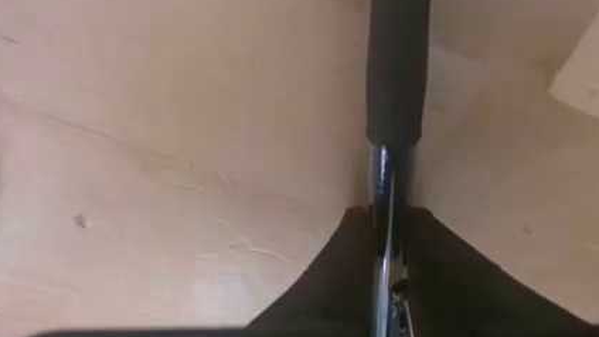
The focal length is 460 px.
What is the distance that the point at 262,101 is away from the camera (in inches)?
3.96

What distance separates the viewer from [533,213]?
108 mm

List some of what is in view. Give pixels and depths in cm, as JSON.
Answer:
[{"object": "dark rubber grip sleeve", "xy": [404, 41], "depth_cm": 8.5}, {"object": "slim barrel", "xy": [385, 189], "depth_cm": 10.1}]

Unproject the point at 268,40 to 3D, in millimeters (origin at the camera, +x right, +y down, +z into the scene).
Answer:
(-6, -26, 94)

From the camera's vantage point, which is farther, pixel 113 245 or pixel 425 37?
pixel 113 245

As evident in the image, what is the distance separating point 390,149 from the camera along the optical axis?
96 millimetres

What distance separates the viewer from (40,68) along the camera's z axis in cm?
10.1

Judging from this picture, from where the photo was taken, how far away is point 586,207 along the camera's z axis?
10.6 centimetres

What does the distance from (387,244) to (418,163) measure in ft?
0.065

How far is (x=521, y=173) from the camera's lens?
0.103 metres

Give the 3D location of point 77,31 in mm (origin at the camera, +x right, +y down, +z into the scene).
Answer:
(-44, -27, 97)

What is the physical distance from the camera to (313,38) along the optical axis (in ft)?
0.306

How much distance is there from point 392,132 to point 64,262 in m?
0.090

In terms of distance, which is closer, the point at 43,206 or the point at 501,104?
the point at 501,104

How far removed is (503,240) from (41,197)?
0.113m

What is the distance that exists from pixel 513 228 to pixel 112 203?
0.321 ft

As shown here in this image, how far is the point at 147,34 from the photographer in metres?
0.096

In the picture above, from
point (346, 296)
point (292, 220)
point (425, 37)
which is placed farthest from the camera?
point (292, 220)
